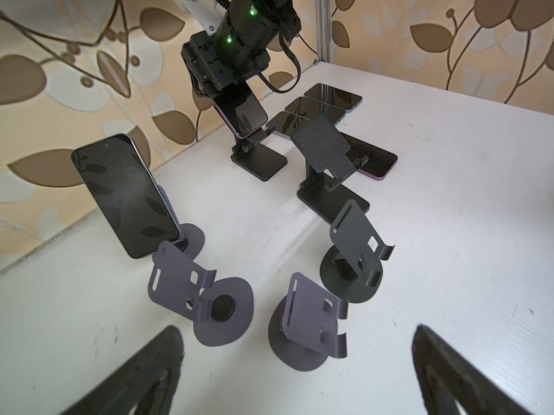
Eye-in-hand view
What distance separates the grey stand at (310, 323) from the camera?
Approximately 22.8 cm.

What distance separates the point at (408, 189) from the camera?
Approximately 38.2 cm.

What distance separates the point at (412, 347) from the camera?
Approximately 9.0 cm.

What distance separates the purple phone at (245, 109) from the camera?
Approximately 41.2 cm.

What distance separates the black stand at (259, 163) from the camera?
Approximately 48.5 cm.

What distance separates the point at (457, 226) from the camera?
Approximately 32.4 cm.

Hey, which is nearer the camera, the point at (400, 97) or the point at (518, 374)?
Going with the point at (518, 374).

